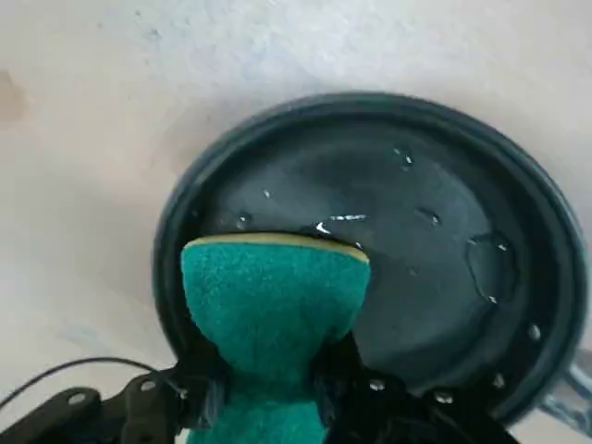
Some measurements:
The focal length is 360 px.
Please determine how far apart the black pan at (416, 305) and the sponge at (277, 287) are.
7.3 centimeters
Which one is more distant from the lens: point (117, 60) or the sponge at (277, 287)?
Point (117, 60)
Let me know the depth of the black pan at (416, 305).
16.0 centimeters
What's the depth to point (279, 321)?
12.3 centimeters
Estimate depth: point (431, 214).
14.4 centimeters
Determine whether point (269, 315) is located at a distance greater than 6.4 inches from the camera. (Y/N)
N
